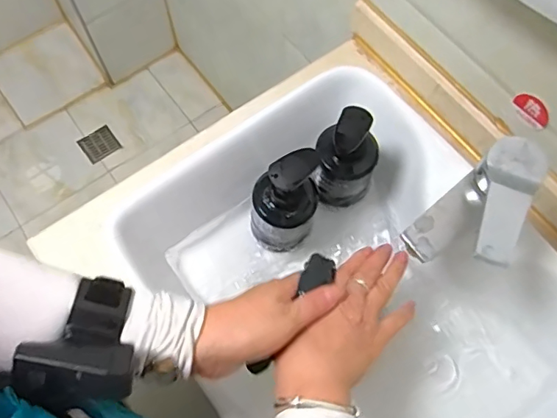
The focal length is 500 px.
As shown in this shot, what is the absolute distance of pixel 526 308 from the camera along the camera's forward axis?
0.548 m

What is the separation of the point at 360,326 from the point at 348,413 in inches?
3.05

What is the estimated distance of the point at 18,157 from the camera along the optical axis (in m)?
1.533

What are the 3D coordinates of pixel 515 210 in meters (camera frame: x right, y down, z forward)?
(0.191, 0.001, 0.403)

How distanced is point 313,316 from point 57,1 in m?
1.496

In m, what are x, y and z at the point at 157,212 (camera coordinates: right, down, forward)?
(-0.134, 0.004, 0.551)

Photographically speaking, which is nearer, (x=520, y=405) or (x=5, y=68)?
(x=520, y=405)

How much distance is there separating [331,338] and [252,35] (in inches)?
44.93

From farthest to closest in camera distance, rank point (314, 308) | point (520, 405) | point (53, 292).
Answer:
point (520, 405)
point (314, 308)
point (53, 292)

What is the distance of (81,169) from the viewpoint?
1560mm

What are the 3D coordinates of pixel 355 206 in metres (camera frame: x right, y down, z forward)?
(0.095, -0.003, 0.616)

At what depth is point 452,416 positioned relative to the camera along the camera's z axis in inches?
22.79

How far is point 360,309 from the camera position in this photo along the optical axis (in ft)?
1.385

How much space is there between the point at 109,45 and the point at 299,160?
121.2cm

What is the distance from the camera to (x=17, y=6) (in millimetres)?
1468

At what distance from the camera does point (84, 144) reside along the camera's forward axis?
1.560 metres

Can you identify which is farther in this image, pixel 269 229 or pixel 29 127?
pixel 29 127

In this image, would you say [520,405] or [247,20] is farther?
[247,20]

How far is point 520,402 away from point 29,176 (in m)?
1.456

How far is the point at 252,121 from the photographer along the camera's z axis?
0.564 m

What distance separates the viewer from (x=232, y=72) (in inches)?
59.73

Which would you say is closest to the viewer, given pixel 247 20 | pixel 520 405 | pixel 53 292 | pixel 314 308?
pixel 53 292

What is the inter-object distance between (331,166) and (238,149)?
108 mm
